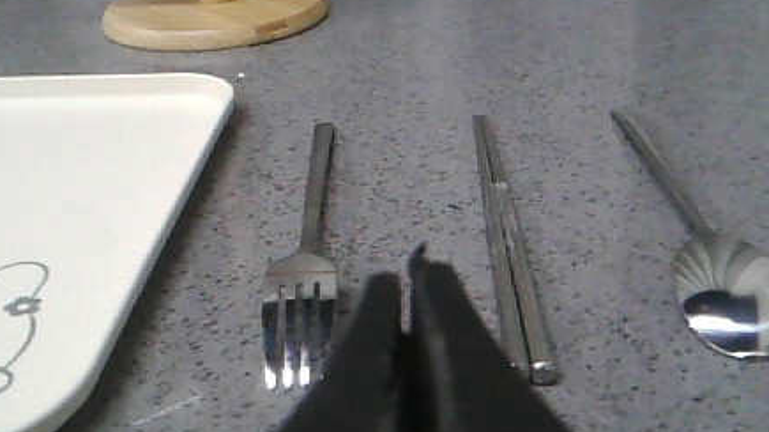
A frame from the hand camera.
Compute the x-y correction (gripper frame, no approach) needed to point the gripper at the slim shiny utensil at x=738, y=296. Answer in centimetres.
right by 10.2, down by 8.4

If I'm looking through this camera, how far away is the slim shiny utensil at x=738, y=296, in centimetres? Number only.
27.3

